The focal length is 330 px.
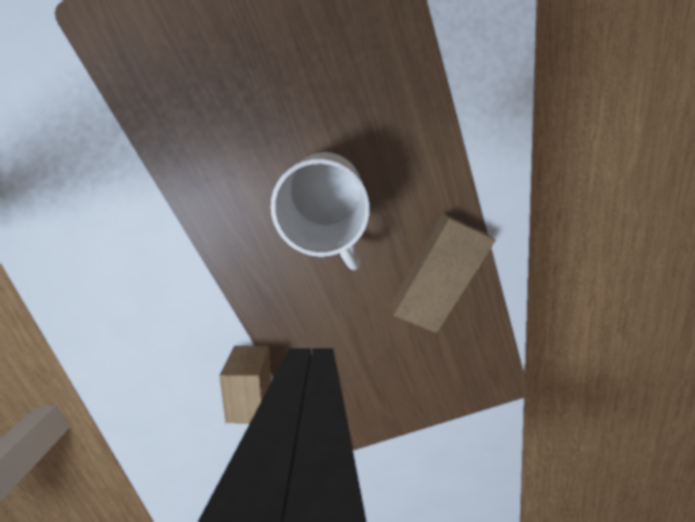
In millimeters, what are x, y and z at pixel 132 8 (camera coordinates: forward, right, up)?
(317, -206, 242)

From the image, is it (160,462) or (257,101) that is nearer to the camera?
(257,101)

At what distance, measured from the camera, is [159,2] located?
31.6 cm

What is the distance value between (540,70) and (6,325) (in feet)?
7.527

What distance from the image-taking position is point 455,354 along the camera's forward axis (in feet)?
1.539

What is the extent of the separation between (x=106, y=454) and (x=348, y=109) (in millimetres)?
2143

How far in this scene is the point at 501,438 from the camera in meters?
0.530

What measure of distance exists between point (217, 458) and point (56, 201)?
0.436 m

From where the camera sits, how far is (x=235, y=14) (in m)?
0.320

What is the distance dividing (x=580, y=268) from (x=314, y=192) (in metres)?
1.392

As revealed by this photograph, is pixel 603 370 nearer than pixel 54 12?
No

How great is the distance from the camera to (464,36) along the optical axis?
330 mm

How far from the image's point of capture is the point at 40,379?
4.949 feet

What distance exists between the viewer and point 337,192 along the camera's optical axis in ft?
1.246

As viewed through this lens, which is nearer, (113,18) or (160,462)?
(113,18)

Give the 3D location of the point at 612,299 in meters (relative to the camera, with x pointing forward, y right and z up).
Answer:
(1.407, 1.129, -0.165)

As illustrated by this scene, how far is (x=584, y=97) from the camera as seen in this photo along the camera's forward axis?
1122mm

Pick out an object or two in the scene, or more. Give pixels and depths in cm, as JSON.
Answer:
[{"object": "box", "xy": [441, 272], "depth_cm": 39.0}, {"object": "block", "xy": [245, 382], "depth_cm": 40.6}, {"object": "mug", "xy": [322, 207], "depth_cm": 38.6}]
